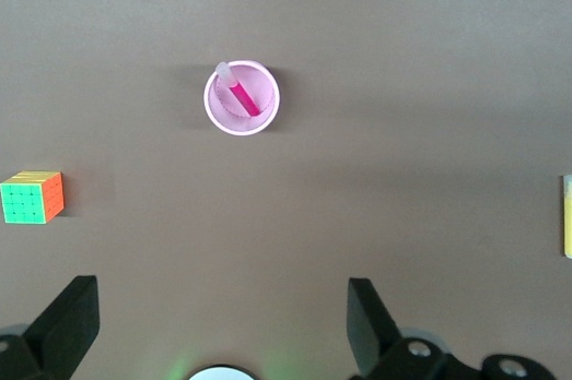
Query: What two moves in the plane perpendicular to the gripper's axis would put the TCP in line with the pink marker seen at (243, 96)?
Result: Right by 0.0 cm, up by 9.0 cm
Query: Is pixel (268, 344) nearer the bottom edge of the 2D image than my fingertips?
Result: Yes
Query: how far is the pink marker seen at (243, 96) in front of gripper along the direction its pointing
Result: Approximately 39.5 cm
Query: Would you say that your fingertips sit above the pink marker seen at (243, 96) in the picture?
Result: No
